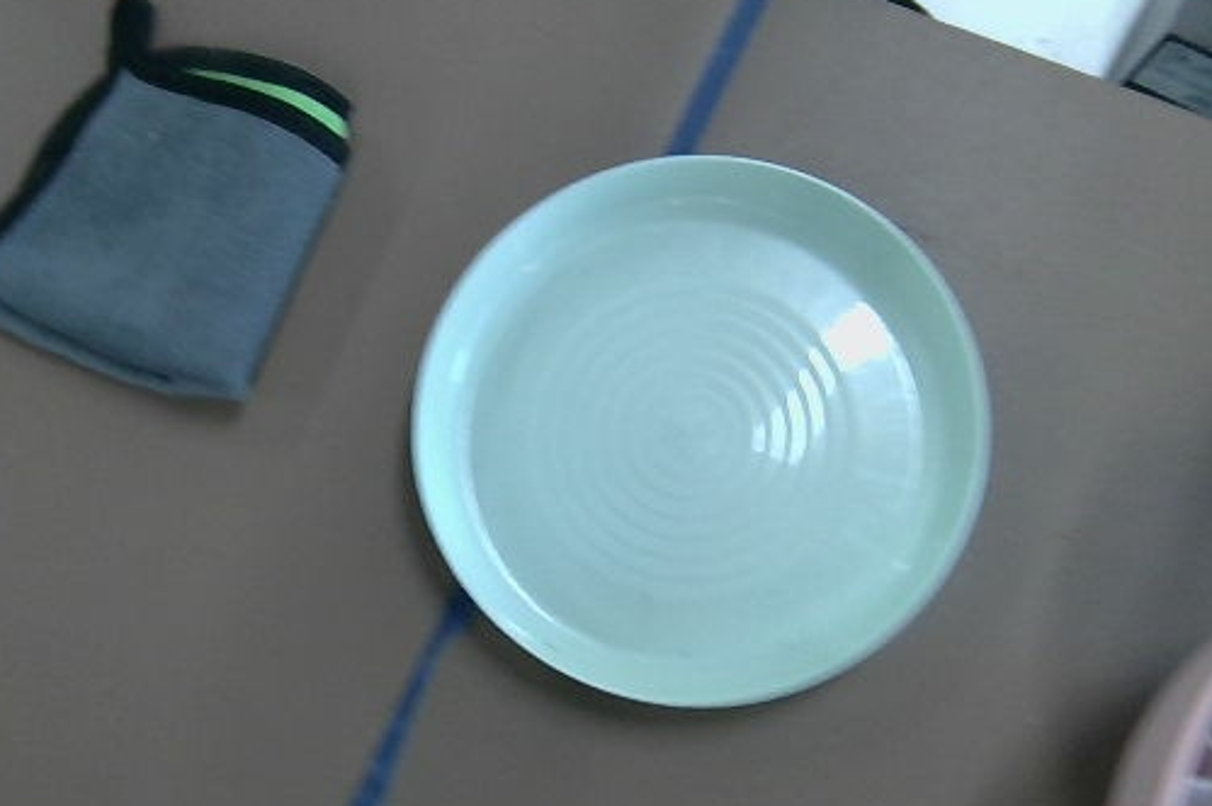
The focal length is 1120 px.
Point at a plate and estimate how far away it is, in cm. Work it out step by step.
Location: (698, 430)
Endpoints: (414, 430), (987, 430)
Size in pixels = 987 - 414 = 573 px
Real size ≈ 19.2 cm
Distance from the camera = focal length × real size / size in pixels = 1120 × 19.2 / 573 = 37.5 cm
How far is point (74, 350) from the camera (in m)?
0.40
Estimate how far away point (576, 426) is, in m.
0.39
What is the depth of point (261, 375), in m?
0.40
